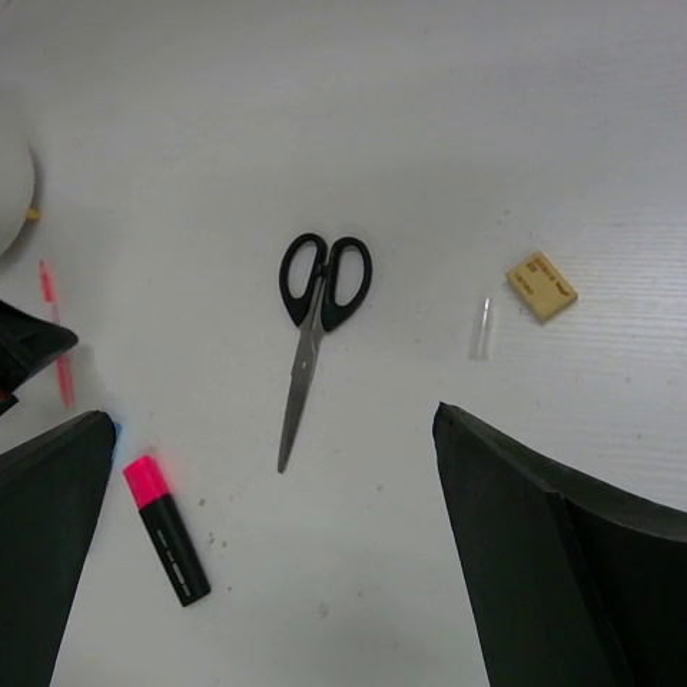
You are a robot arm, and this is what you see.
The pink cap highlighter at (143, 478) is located 277 millimeters from the end effector's fingertips.
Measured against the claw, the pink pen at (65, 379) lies left.
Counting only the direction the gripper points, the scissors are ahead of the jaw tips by 173 millimeters.
